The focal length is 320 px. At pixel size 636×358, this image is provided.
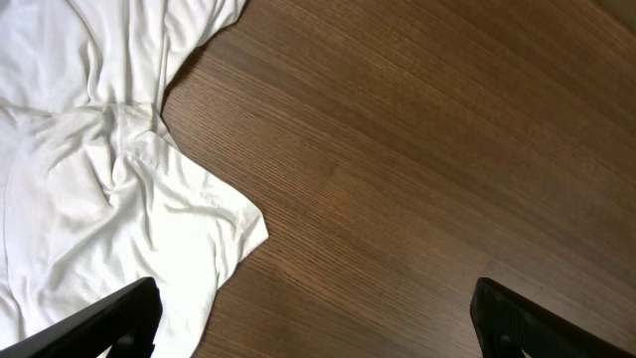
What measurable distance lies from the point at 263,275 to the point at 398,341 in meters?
0.127

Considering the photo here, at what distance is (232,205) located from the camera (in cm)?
24.2

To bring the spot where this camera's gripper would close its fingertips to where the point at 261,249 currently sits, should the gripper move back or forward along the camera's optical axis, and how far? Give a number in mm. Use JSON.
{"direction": "forward", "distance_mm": 153}

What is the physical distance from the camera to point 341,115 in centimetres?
26.5

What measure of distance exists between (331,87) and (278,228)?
12.2 cm

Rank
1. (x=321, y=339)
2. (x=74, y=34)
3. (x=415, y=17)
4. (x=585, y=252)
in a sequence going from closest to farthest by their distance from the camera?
(x=74, y=34) < (x=321, y=339) < (x=415, y=17) < (x=585, y=252)

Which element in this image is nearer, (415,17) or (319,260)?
(319,260)

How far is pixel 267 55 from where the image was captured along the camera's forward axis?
255 millimetres

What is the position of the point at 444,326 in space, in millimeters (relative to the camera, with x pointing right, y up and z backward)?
(109, -127, -277)

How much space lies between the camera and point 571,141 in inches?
12.26

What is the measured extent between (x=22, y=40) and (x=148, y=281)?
22.0 cm

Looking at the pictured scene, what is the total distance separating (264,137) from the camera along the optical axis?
252 mm

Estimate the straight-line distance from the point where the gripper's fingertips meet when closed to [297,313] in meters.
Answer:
0.173

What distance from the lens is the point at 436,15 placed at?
287 mm

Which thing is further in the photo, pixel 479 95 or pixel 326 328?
pixel 479 95

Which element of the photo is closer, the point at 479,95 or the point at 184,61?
the point at 184,61

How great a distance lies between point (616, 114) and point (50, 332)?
17.78 inches

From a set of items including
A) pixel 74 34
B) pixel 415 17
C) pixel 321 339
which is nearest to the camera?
pixel 74 34

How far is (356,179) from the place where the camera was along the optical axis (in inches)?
10.47

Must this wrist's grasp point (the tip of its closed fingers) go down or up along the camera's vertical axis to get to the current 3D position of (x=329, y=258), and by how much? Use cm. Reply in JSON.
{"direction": "down", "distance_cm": 2.9}

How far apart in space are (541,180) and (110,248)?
0.366 metres

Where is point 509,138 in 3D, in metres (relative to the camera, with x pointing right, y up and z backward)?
(0.177, 0.038, -0.297)

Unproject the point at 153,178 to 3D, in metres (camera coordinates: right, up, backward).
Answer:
(-0.117, 0.001, -0.227)

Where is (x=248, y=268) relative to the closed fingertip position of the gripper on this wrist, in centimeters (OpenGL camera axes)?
(-5.2, -3.4, -15.1)

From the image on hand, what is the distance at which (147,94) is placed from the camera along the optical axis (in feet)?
0.738

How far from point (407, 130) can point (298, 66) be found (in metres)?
0.107

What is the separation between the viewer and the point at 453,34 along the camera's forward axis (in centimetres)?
29.0
